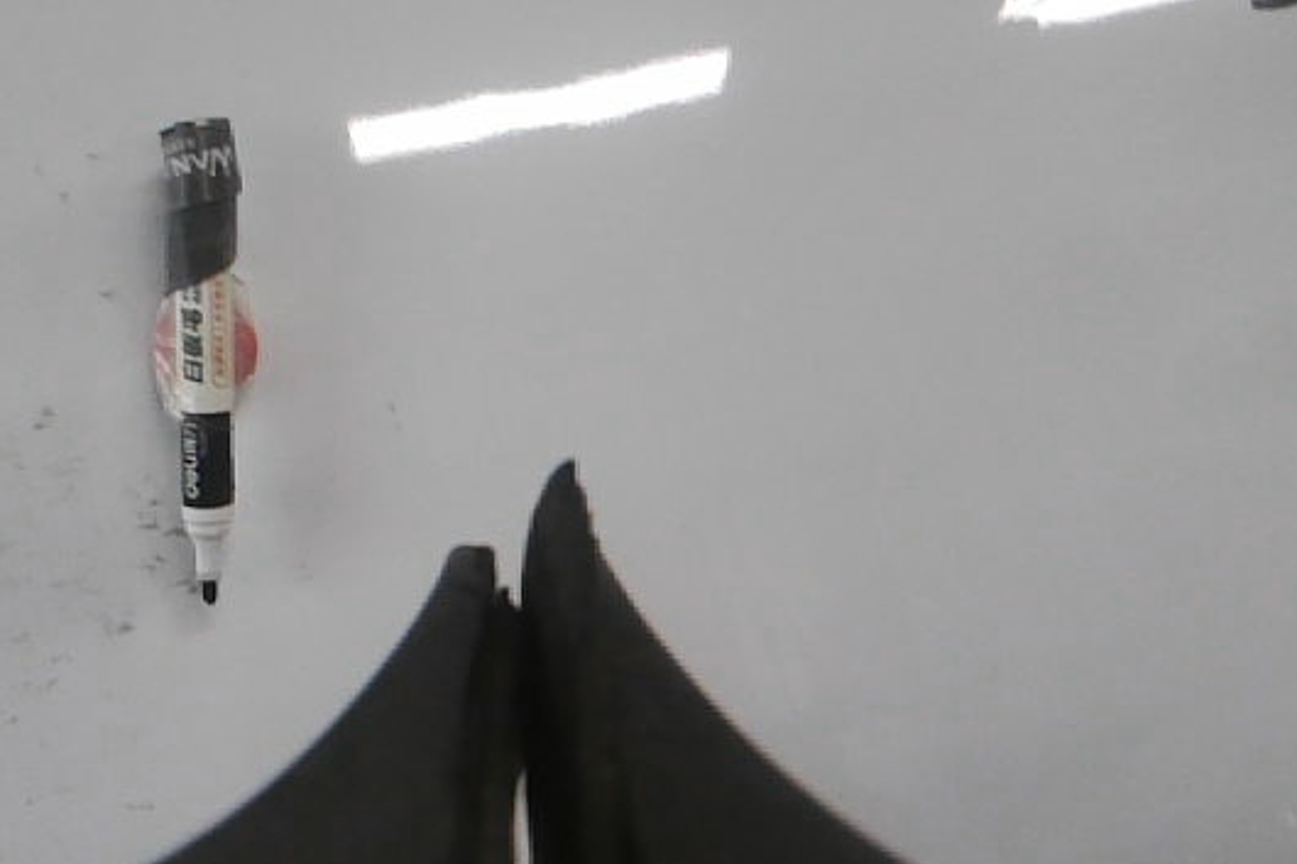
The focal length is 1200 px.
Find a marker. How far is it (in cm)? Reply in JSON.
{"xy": [199, 148], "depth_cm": 33.2}
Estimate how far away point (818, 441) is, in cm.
41.0
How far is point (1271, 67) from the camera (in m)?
0.416
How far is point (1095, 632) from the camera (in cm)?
43.3
